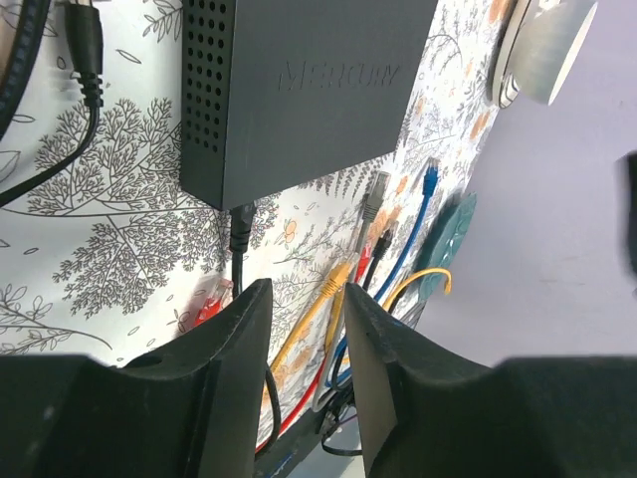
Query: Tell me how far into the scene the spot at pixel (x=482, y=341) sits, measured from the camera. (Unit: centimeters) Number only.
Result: 77.5
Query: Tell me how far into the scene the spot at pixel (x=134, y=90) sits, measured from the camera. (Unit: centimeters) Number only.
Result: 12.8
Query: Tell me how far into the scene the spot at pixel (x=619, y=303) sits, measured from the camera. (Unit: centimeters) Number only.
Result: 62.5
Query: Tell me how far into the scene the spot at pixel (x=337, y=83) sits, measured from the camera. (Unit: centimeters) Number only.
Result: 17.7
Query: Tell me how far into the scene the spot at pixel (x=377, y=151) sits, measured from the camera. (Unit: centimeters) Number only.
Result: 24.4
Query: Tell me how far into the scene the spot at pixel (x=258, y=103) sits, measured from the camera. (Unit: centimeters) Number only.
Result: 14.2
